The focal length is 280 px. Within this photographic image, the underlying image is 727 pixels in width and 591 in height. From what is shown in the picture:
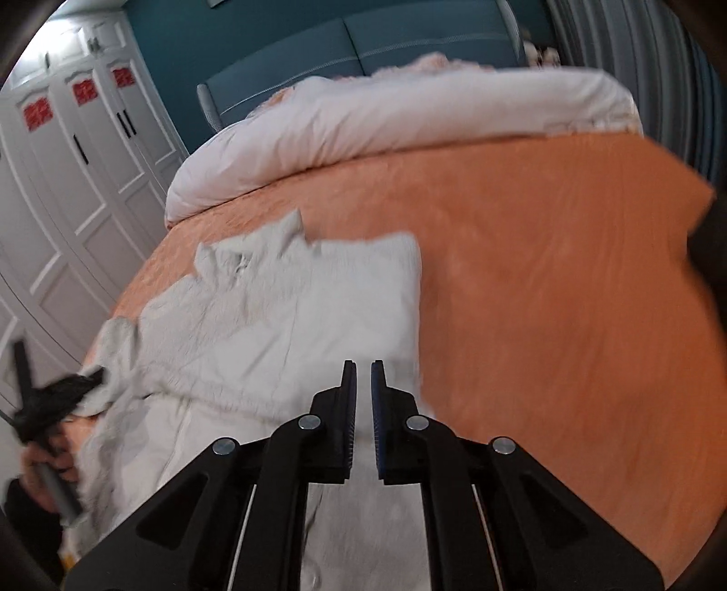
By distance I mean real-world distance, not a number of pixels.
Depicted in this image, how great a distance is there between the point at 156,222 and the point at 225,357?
67.88 inches

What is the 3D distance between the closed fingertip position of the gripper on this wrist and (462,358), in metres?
0.130

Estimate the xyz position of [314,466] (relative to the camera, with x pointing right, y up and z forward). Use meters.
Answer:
(-0.012, -0.043, 0.062)

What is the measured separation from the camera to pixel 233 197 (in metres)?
0.791

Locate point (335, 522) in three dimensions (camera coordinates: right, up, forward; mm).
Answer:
(-17, -143, 137)

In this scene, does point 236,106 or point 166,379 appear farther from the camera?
point 236,106

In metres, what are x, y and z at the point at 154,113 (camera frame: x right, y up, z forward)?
(-1.504, 1.329, 1.271)

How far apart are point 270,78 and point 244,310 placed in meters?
1.535

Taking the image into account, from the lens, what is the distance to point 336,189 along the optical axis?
55.8 centimetres

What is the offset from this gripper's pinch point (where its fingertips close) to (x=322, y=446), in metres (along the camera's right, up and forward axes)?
(-0.012, -0.004, -0.061)

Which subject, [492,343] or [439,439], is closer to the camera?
[439,439]

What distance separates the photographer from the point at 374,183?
0.519 m

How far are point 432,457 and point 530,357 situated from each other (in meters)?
0.189

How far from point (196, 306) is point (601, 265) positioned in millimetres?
528

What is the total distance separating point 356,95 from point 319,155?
18.8 cm

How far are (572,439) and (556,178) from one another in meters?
0.420

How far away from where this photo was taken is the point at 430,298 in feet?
0.932

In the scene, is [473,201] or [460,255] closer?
[460,255]

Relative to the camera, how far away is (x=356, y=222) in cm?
43.2

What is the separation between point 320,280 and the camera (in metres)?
0.291

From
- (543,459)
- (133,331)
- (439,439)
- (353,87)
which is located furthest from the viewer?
(353,87)

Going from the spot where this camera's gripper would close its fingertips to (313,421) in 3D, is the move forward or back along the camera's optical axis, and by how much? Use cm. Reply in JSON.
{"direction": "back", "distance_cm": 5.5}

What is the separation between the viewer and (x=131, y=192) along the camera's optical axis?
1191mm

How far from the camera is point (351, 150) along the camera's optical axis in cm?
62.4

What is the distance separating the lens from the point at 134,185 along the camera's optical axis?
120.1 cm

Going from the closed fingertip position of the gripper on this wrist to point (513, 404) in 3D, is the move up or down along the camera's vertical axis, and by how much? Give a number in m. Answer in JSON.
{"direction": "down", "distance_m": 0.046}

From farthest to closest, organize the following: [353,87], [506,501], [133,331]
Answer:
[353,87] > [133,331] > [506,501]
